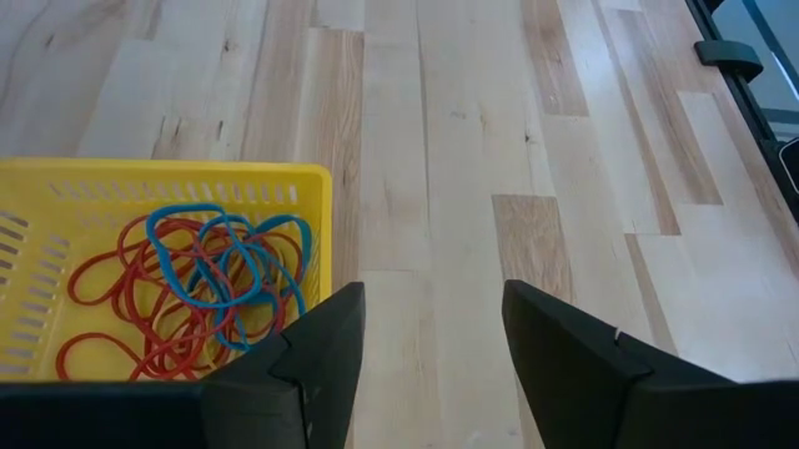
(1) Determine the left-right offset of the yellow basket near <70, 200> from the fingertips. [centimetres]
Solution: left: 17.7
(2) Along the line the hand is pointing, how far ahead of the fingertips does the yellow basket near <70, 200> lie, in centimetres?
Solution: 9.6
